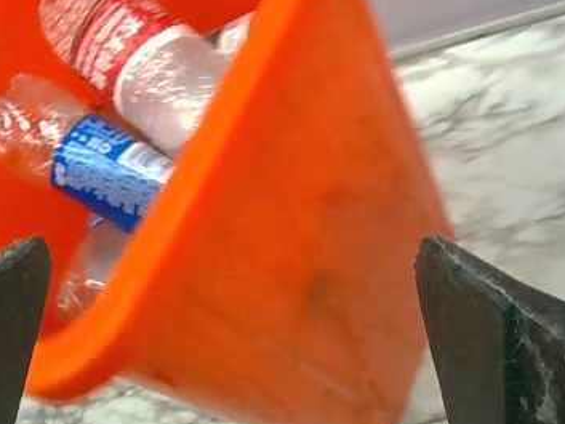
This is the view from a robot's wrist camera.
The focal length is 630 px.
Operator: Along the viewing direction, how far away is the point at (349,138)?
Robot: The camera's distance to the point at (349,138) comes out to 34.2 cm.
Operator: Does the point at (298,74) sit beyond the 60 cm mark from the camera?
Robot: no
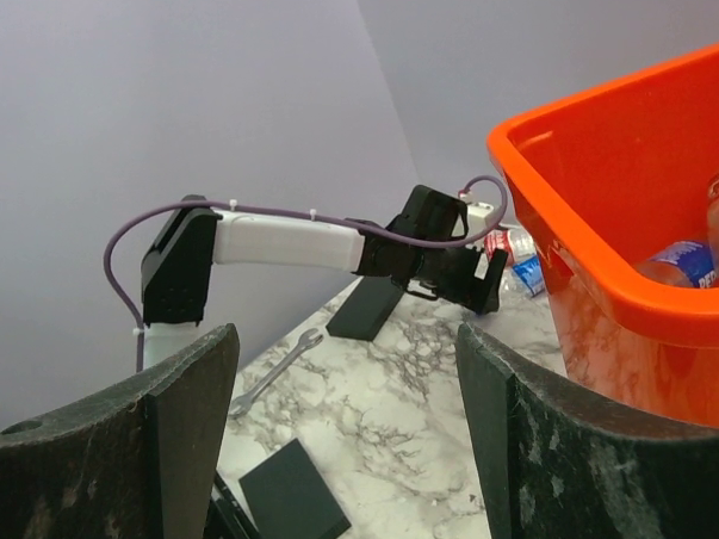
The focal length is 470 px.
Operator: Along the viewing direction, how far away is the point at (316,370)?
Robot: The camera's distance to the point at (316,370) comes out to 83.1 cm.
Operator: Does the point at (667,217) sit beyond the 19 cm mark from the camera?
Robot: yes
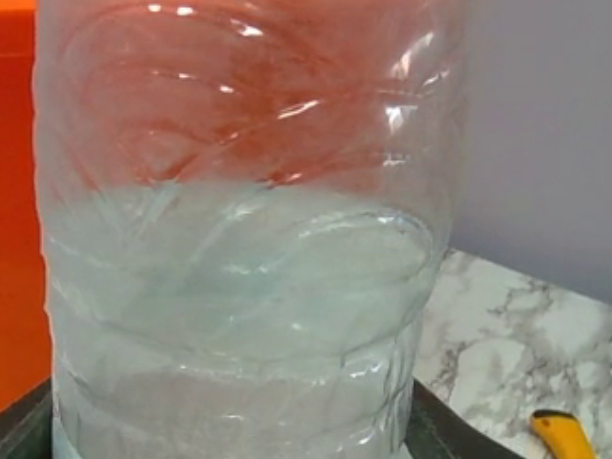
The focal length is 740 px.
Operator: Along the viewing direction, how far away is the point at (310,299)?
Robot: The camera's distance to the point at (310,299) comes out to 10.3 cm.
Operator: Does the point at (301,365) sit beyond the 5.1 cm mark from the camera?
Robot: yes
